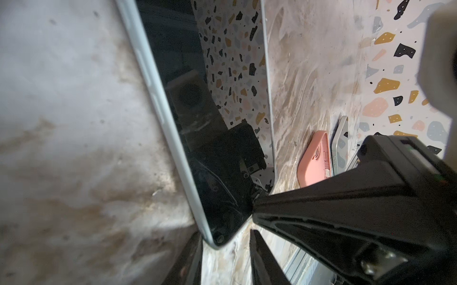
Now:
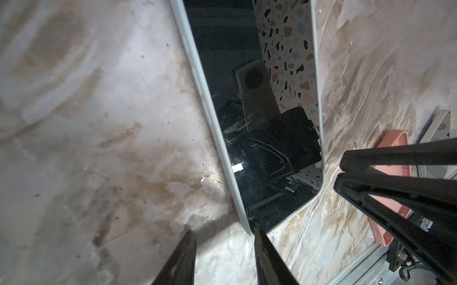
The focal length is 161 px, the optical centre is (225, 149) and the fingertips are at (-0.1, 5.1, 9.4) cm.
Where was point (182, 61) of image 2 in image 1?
[120, 40]
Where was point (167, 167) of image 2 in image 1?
[102, 182]
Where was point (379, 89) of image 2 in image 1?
[308, 97]
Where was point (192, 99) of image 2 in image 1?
[137, 92]
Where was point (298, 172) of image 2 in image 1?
[250, 177]
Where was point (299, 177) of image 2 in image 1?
[253, 179]
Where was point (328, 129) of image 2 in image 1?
[276, 130]
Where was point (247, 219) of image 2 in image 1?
[210, 230]
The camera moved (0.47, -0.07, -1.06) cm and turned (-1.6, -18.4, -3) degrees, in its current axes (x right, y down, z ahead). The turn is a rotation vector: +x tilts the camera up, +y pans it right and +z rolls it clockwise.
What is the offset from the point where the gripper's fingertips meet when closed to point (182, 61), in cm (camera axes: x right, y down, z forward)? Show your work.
Same point in image 1: (120, 40)
Lens distortion: small
Corrected for the turn = (120, 40) rotated by (1.6, 18.4, 3) degrees = (187, 45)
Parallax in y = 45 - 61 = -16 px
Pixels from centre = 45 - 149 = -104 px
Depth = (focal length * move down - pixels from centre * move ahead) / parallax = (161 * (-0.07) - (-104) * (-1.06)) / (-16) = (-11.27 - 110.24) / (-16) = -121.51 / (-16) = 7.6 cm
Right of the camera: about -2.0 cm
Down from the camera: about -3.9 cm
Offset = (right, down, depth) - fingertips = (-2.0, -3.9, 7.6) - (-0.1, 5.1, 9.4) = (-1.9, -9.0, -1.8) cm
Between the fingers? no
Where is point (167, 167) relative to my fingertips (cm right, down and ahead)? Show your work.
Same point in image 1: (102, 182)
Lens distortion: small
Corrected for the turn = (102, 182) rotated by (1.6, 18.4, 3) degrees = (169, 168)
Parallax in x = 169 - 167 = 2 px, too small to triangulate
Depth: about 8.2 cm
Right of the camera = (x - centre x) * depth / focal length = (167 - 225) * 8.2 / 161 = -3.0 cm
Down from the camera = (y - centre y) * depth / focal length = (167 - 149) * 8.2 / 161 = 0.9 cm
Offset = (right, down, depth) - fingertips = (-3.0, 0.9, 8.2) - (-0.1, 5.1, 9.4) = (-2.9, -4.2, -1.2) cm
Between the fingers? no
